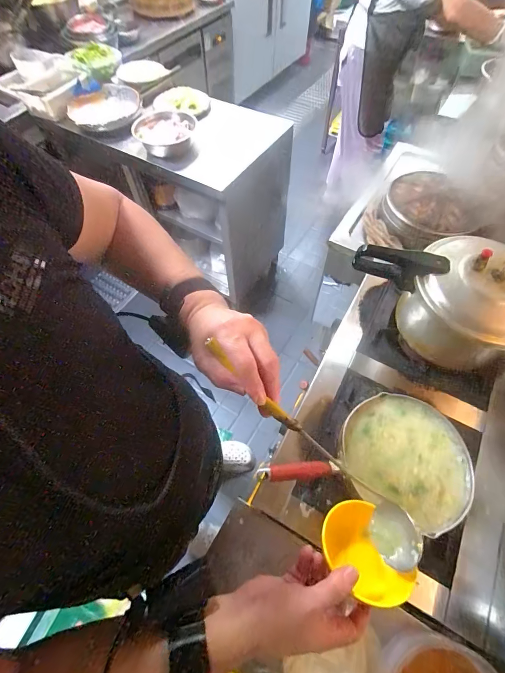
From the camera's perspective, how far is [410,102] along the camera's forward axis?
5.258ft

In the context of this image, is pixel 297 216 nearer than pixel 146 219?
No

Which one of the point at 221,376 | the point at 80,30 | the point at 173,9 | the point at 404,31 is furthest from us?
the point at 173,9

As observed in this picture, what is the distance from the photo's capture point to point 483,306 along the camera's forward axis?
0.580 m

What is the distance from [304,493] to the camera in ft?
1.973

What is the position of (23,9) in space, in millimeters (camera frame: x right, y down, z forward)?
(-981, -1402, 1397)

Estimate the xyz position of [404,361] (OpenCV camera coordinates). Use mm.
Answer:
(355, 59, 761)

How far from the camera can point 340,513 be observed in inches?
16.54

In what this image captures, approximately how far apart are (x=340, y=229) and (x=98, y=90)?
1.115m

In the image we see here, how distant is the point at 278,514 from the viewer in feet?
1.937

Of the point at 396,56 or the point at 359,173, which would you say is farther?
the point at 359,173

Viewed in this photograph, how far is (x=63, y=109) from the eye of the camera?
4.098ft

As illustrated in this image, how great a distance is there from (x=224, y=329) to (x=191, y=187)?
961 mm

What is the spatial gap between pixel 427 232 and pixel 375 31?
0.951 m

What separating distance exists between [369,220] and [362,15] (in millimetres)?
880

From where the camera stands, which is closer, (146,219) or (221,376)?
(221,376)

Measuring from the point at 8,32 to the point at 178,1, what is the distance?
0.867 metres

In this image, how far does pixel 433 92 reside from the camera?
4.973 ft

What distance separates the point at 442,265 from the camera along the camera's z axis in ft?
2.003

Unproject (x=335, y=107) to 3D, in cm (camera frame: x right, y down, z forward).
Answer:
(47.8, -131.3, 187.1)

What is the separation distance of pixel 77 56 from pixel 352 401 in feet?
5.491

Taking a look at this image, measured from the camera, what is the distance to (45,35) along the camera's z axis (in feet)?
4.721

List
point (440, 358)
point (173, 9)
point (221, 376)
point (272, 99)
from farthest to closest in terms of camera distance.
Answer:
point (272, 99), point (173, 9), point (440, 358), point (221, 376)
